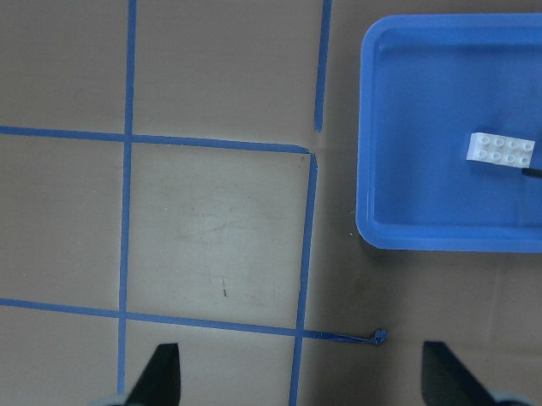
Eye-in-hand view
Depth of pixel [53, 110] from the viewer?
20.4 inches
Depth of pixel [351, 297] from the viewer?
20.1 inches
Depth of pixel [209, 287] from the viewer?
20.7 inches
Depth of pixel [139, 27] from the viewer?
19.5 inches
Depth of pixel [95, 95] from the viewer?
20.1 inches
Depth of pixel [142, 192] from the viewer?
20.4 inches
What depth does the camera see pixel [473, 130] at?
18.6 inches
